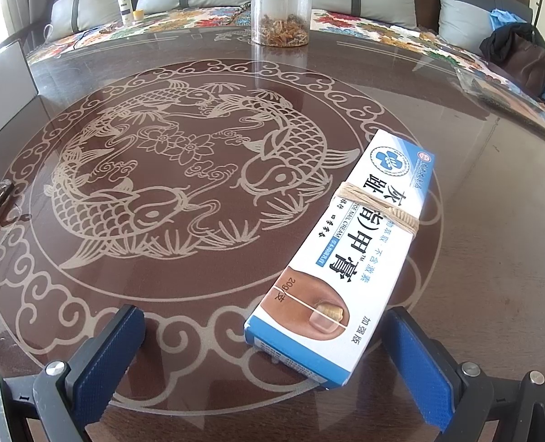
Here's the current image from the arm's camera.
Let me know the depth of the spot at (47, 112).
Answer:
approximately 23.5cm
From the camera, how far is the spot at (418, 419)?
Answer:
approximately 8.5cm
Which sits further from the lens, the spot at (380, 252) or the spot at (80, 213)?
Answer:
the spot at (80, 213)
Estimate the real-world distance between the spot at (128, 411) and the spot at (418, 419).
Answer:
approximately 12.2cm
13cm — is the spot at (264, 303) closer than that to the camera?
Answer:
yes
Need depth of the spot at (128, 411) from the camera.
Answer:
approximately 8.4cm
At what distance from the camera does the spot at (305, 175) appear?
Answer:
approximately 16.6cm
